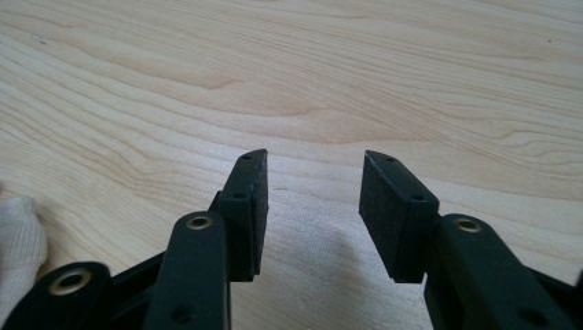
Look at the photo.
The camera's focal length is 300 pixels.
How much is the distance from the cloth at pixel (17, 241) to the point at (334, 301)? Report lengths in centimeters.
Around 11.8cm.
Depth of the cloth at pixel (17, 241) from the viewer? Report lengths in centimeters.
Around 10.9cm.
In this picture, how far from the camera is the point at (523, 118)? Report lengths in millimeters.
Around 159mm.
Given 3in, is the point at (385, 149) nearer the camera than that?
No.
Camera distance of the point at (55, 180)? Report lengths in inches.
Around 5.4in.
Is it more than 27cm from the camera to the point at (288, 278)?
No.
